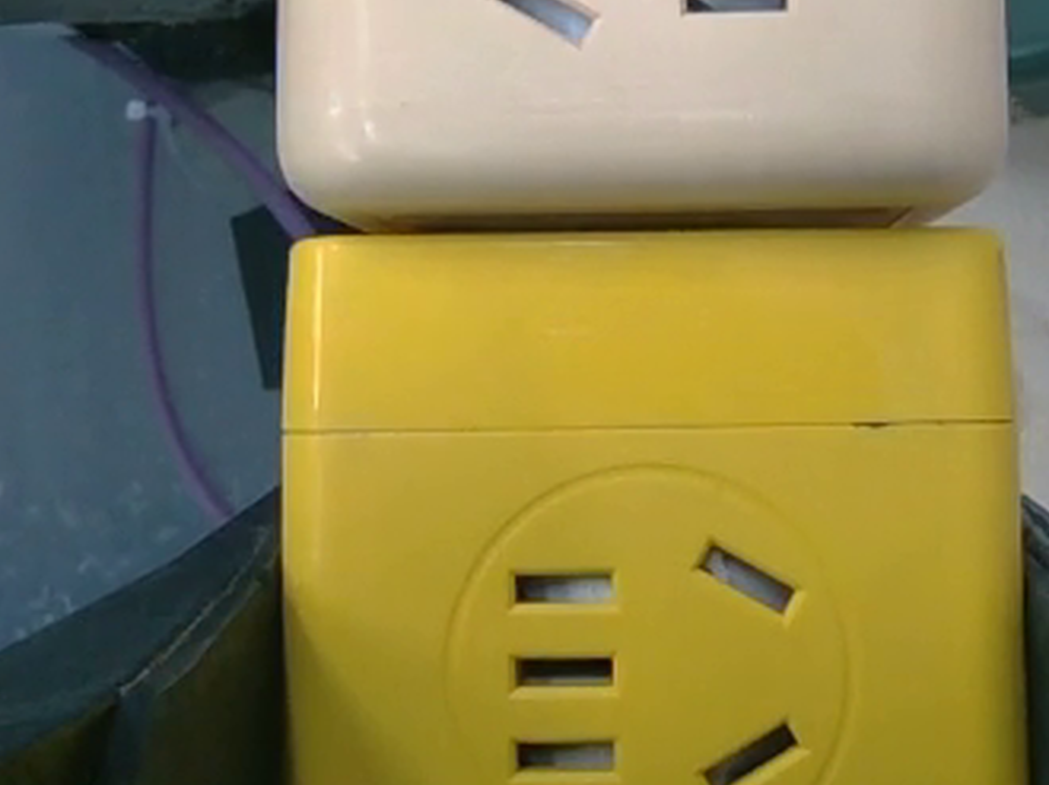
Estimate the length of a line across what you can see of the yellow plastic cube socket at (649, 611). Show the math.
Actual size ≈ 5.5 cm
Edge pixels: (288, 618), (1019, 605)
Size in the image = √((1019 − 288)² + (618 − 605)²) = 731 px
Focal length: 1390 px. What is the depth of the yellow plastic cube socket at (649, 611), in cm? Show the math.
Distance = focal length × actual size / size in the image = 1390 × 5.5 / 731 = 10.5 cm
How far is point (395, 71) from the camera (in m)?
0.100
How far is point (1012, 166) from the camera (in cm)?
38.6
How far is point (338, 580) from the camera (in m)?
0.104
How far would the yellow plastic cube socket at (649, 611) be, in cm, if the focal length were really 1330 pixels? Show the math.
Distance = focal length × actual size / size in the image = 1330 × 5.5 / 731 = 10.0 cm
